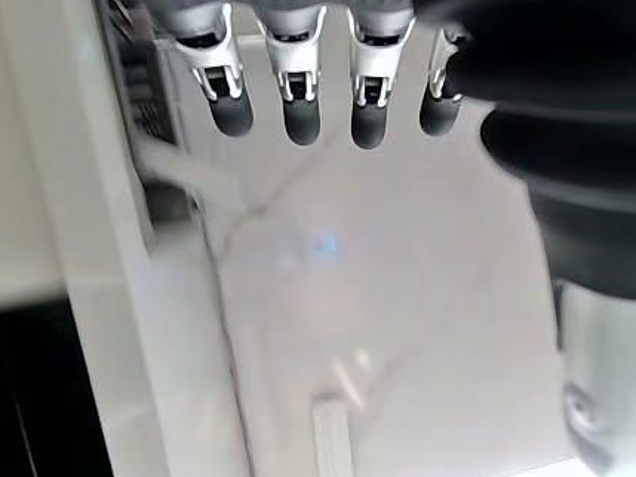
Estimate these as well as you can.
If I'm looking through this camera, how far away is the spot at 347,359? It's roughly 81.7 centimeters from the lens.
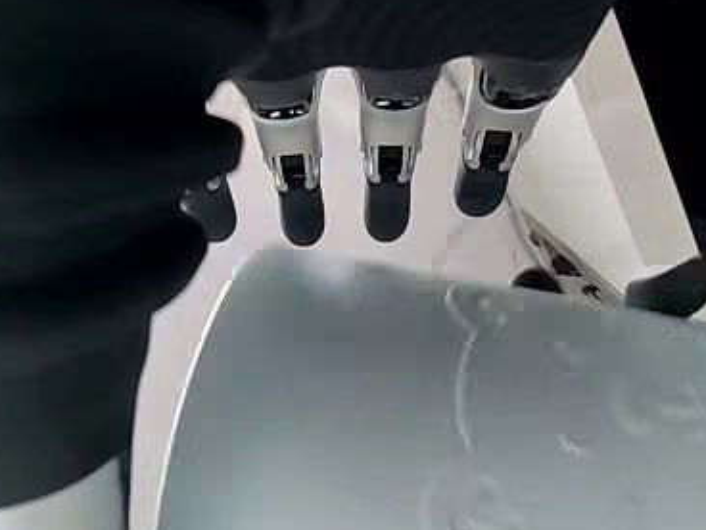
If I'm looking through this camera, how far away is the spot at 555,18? It's roughly 9.1 centimeters from the lens.
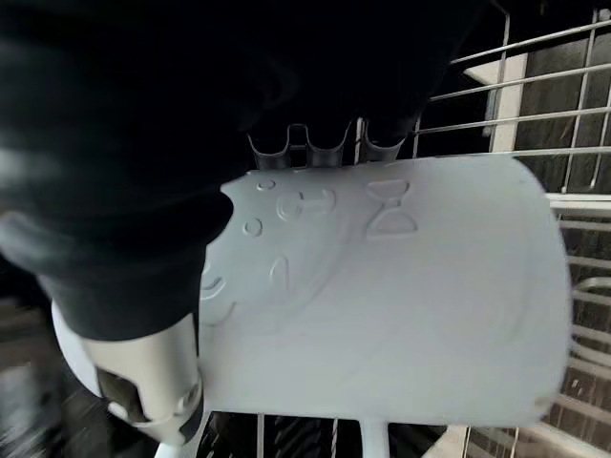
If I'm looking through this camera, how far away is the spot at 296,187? It's roughly 10.1 centimeters from the lens.
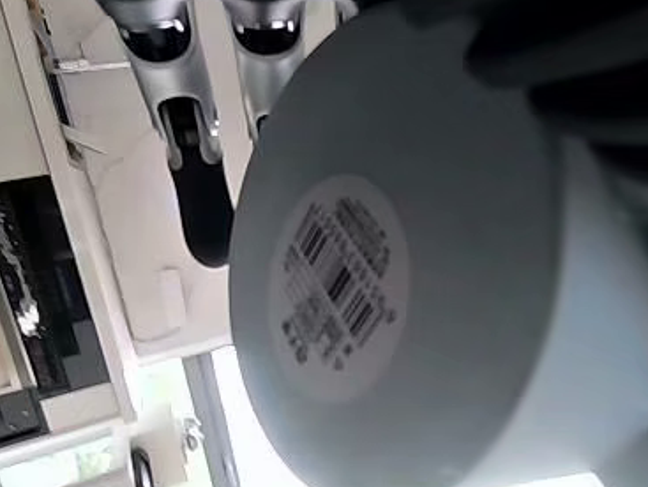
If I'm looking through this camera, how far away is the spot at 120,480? It's roughly 147.5 centimeters from the lens.
